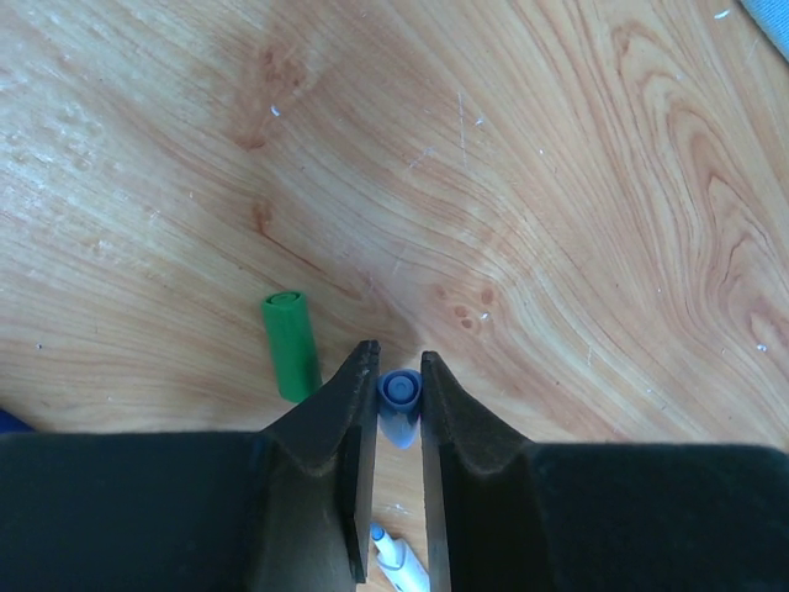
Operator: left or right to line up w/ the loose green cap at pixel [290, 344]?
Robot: Looks like left.
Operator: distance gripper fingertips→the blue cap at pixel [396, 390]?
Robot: About 2.5 centimetres straight-line.
